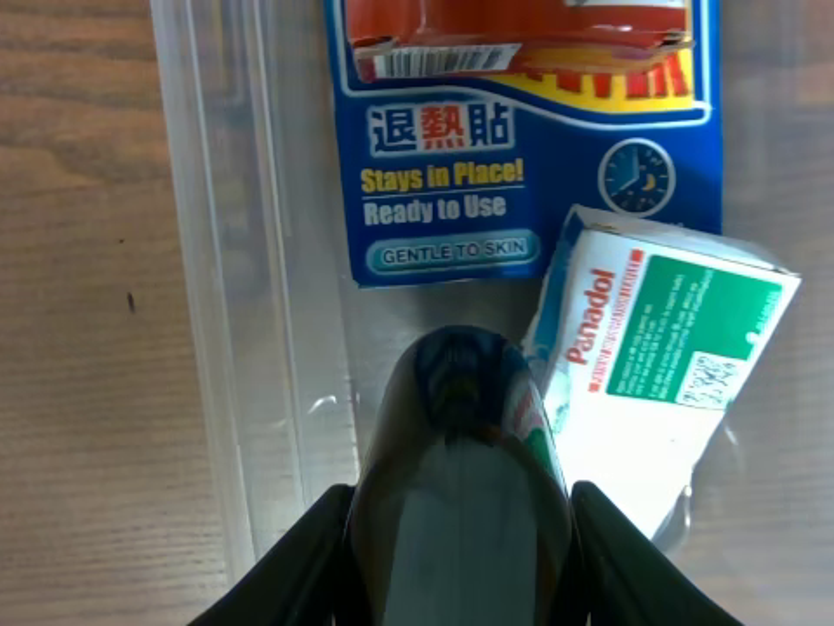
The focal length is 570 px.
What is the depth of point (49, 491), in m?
0.18
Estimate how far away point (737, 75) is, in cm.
17.9
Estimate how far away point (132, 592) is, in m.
0.19
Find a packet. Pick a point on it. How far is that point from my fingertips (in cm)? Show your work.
Where the fingertips would meet: pixel (442, 513), depth ≈ 9.5 cm
Packet: pixel (666, 296), depth ≈ 12.4 cm
Ahead = object depth − fingertip depth = 12.4 − 9.5 = 2.9 cm
Right of the fingertips ≈ 4.9 cm
Down from the fingertips ≈ -3.8 cm
Distance = √(ahead² + right² + down²) = √(2.9² + 4.9² + (-3.8)²) = 6.8 cm
